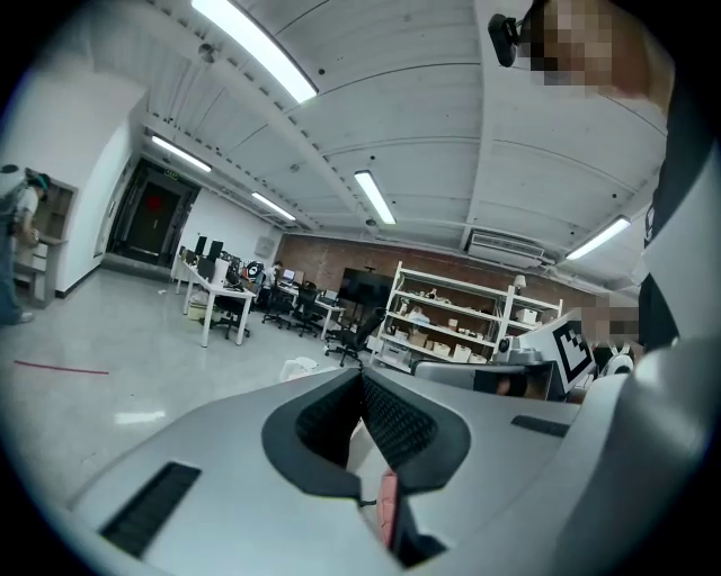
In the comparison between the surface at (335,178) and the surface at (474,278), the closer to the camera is the surface at (335,178).
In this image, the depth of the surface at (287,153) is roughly 235 cm.
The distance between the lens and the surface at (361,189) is 302 cm.
